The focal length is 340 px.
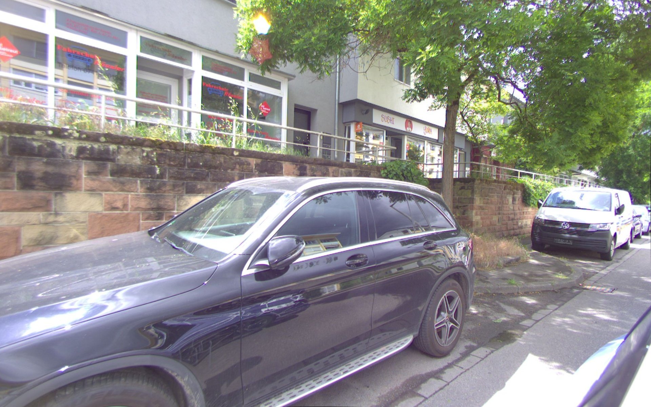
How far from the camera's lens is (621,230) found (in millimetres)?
9142

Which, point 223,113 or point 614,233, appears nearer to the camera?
point 223,113

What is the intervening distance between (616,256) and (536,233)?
197cm

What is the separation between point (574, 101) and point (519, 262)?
3.21 m

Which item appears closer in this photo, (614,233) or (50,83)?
(50,83)

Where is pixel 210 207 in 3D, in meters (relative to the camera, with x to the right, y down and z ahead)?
(-1.04, 0.07, 3.14)

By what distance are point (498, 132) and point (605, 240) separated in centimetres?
429

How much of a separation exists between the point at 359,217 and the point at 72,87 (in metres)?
3.28

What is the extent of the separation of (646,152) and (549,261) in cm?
2710

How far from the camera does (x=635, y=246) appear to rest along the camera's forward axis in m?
11.5

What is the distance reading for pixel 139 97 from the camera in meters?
3.96

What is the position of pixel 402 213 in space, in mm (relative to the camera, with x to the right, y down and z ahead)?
(716, 116, 2966)

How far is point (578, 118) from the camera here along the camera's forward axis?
5.30 metres

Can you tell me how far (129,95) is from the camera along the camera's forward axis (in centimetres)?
386

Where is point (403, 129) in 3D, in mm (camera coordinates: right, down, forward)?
(3393, -2766, 13781)

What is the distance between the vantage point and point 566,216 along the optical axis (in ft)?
30.4

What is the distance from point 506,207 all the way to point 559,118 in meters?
5.98

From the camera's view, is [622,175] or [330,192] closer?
[330,192]

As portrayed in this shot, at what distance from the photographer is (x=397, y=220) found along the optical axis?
2.73 m

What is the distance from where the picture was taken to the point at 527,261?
708cm

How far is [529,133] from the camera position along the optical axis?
943 centimetres

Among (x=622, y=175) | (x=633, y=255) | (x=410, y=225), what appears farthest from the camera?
(x=622, y=175)

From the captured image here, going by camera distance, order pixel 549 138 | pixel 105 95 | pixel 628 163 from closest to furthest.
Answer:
1. pixel 105 95
2. pixel 549 138
3. pixel 628 163
